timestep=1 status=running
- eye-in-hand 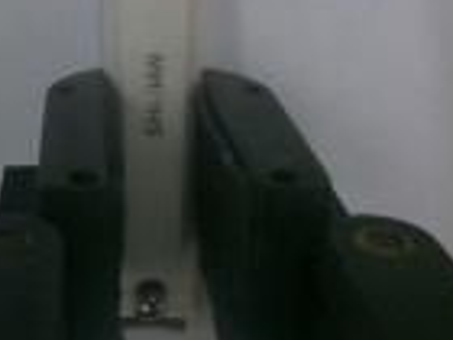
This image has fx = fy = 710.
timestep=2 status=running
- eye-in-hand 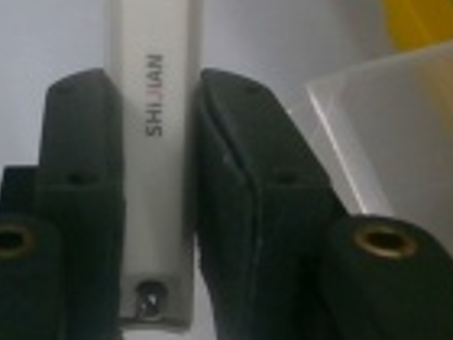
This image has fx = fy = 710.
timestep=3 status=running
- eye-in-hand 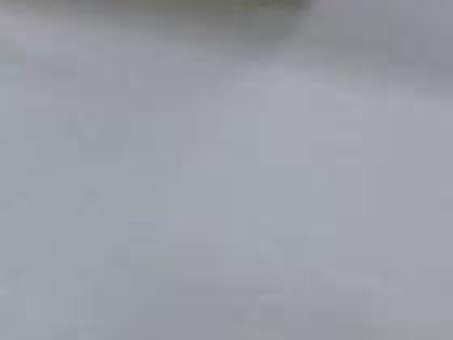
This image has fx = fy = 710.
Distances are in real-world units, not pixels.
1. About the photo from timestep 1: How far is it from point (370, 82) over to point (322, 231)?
about 5cm
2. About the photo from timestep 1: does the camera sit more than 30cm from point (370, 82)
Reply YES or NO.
NO
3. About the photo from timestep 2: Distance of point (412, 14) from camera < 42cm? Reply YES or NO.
YES
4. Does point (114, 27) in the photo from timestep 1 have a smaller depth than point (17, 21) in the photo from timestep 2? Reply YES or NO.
YES
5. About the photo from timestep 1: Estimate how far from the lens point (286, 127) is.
about 8cm
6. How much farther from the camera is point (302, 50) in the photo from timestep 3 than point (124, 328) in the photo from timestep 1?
18cm
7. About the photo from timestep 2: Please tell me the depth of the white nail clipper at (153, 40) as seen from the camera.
about 8cm
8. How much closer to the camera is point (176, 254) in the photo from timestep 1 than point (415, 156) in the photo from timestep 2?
15cm
